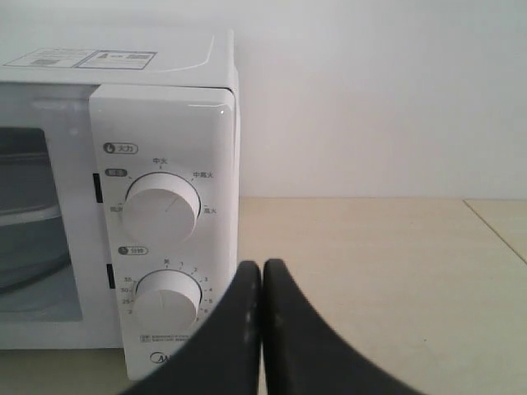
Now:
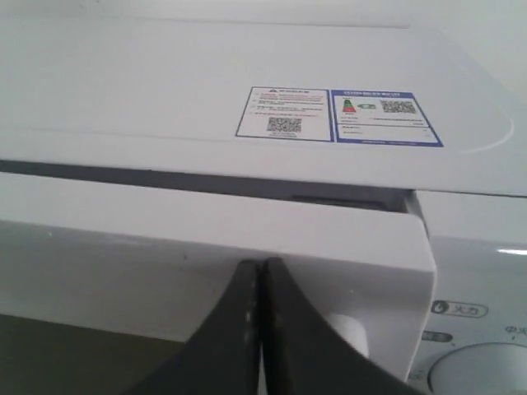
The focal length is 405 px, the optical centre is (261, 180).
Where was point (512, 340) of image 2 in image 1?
[160, 169]
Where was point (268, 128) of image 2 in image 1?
[30, 63]
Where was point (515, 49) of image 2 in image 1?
[295, 48]
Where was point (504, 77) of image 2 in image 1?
[292, 70]
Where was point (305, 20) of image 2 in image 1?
[130, 21]
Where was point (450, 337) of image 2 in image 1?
[126, 172]
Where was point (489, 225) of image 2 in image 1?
[130, 93]
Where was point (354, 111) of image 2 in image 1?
[105, 57]
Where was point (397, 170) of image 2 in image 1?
[99, 77]
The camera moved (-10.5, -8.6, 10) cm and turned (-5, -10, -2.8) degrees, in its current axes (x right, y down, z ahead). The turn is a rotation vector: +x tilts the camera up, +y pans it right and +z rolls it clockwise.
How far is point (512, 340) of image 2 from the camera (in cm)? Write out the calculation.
In image 1: (160, 169)
Lens distortion: small
With the camera's turn undone = (160, 169) rotated by (5, 10, 2.8) degrees = (234, 131)
Shift in x = 234 - 512 = -278 px
Pixels from centre = 234 - 261 = -27 px
Depth = (focal length * move right - pixels from centre * move ahead) / shift = (405 * (-10.5) - (-27) * 10) / (-278) = (-4252.5 - (-270)) / (-278) = -3982.5 / (-278) = 14.3 cm
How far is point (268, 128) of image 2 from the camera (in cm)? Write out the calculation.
In image 1: (30, 63)
Lens distortion: small
With the camera's turn undone = (30, 63) rotated by (5, 10, 2.8) degrees = (117, 25)
Shift in x = 117 - 268 = -151 px
Pixels from centre = 117 - 261 = -144 px
Depth = (focal length * move right - pixels from centre * move ahead) / shift = (405 * (-10.5) - (-144) * 10) / (-151) = (-4252.5 - (-1440)) / (-151) = -2812.5 / (-151) = 18.6 cm
